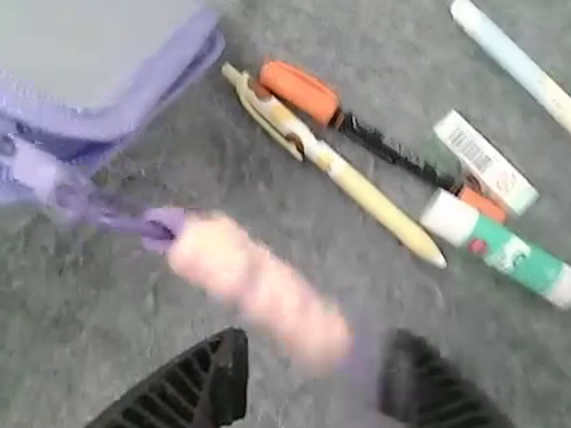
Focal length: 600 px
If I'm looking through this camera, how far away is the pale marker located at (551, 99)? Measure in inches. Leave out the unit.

12.2

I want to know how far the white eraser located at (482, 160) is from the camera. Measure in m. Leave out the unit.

0.292

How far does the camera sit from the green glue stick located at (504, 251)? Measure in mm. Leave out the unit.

280

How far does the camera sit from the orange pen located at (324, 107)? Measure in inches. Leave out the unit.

11.8

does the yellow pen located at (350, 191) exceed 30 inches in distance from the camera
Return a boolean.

False

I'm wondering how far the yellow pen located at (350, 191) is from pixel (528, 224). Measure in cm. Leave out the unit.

9.5

